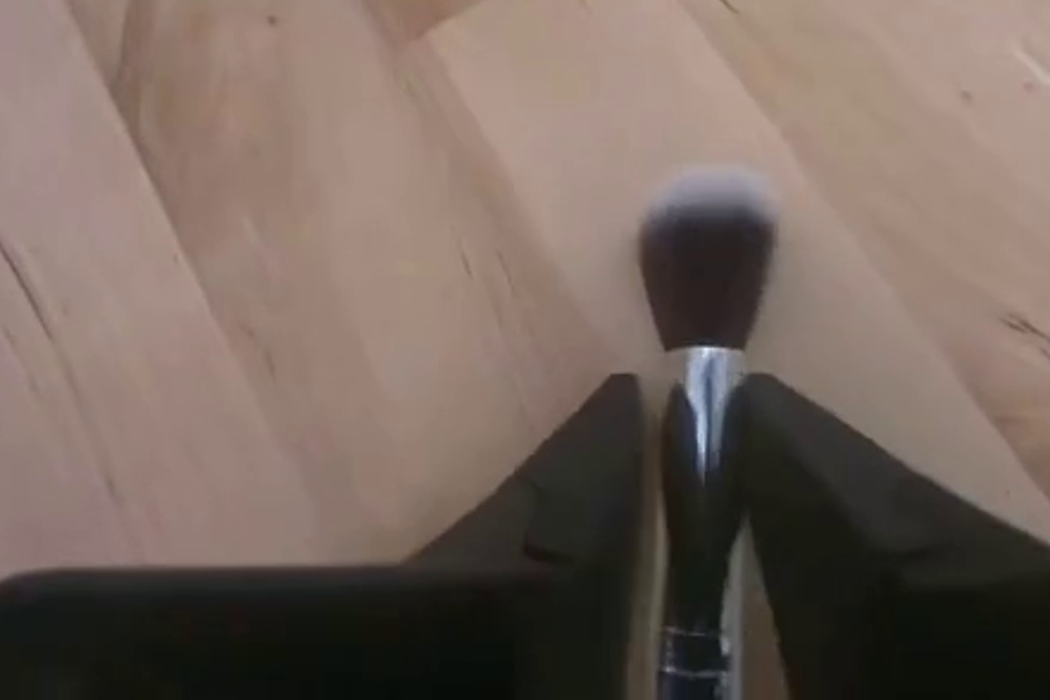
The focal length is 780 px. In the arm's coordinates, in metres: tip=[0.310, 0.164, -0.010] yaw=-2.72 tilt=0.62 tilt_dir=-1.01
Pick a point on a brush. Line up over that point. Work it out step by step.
Brush: at (705, 284)
Going straight down, the gripper lands at: (696, 407)
Gap right in the image ≈ 0.002 m
Gap up in the image ≈ 0.017 m
Image right, in the arm's axes = (cos(yaw), sin(yaw)) = (cos(-2.72), sin(-2.72)) = (-0.912, -0.409)
Image up, in the arm's axes = (-sin(yaw), cos(yaw)) = (0.409, -0.912)
Move = gap right · image right + gap up · image up = 0.002 · (-0.912, -0.409) + 0.017 · (0.409, -0.912) = (0.005, -0.016) m
New position = tip + move = (0.310, 0.164) + (0.005, -0.016) = (0.315, 0.148) m
Length of the move = √(0.005² + (-0.016)²) = 0.017 m
Lined up to begin with (within 0.02 m)? 0.017 < 0.02, so yes
